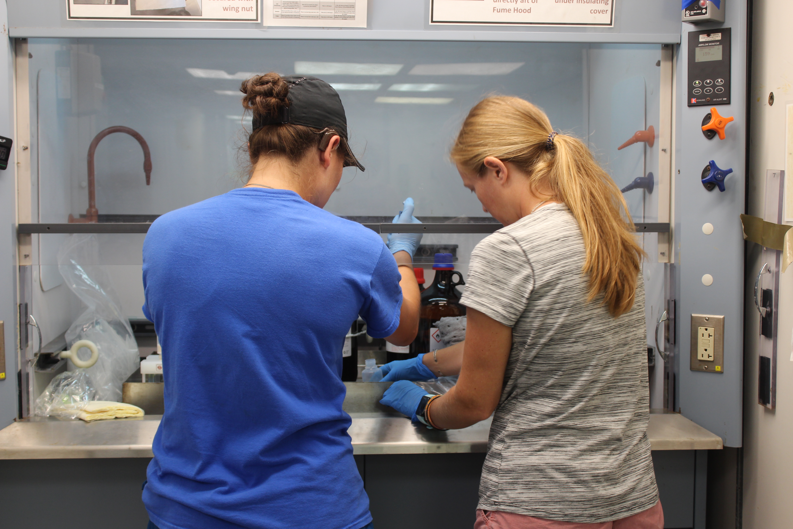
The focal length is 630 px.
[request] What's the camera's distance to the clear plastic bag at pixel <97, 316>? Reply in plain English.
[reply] Relative to the camera, the clear plastic bag at pixel <97, 316> sits at a depth of 1.51 m.
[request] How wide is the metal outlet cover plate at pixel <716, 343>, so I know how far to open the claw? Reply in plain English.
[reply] The true width of the metal outlet cover plate at pixel <716, 343> is 0.07 m.
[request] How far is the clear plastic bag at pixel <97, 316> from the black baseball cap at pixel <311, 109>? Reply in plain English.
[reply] Between the clear plastic bag at pixel <97, 316> and the black baseball cap at pixel <311, 109>, the distance is 0.86 m.
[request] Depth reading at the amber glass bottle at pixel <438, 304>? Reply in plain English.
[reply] Relative to the camera, the amber glass bottle at pixel <438, 304> sits at a depth of 1.54 m.
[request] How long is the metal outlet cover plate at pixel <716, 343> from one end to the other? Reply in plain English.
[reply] The span of the metal outlet cover plate at pixel <716, 343> along its longest direction is 0.12 m.
